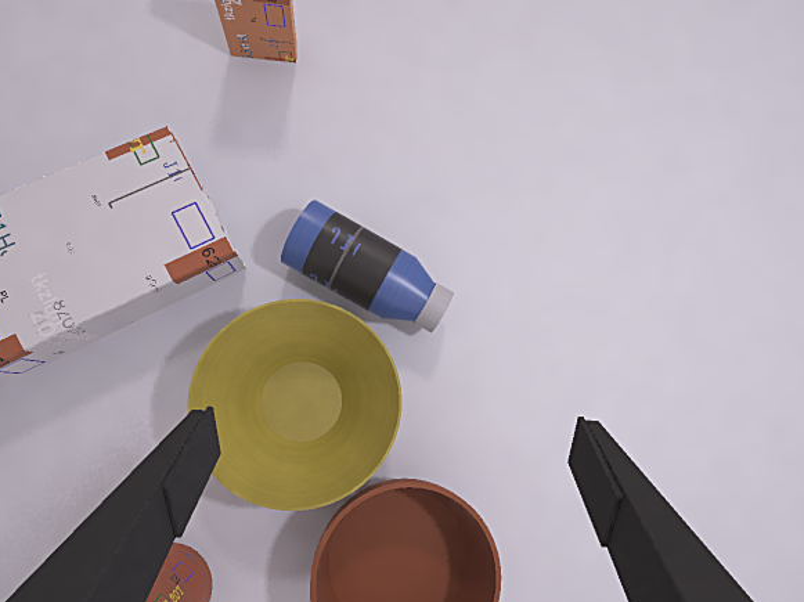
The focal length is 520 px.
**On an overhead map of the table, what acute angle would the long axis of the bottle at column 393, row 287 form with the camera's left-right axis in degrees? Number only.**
28

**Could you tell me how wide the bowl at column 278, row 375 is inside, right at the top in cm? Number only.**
11.5

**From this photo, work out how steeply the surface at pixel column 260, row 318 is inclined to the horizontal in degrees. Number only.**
53

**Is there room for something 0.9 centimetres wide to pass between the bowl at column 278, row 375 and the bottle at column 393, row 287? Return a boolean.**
True

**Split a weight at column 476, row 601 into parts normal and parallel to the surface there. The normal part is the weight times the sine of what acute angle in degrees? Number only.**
8

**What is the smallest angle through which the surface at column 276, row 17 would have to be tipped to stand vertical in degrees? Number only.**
0

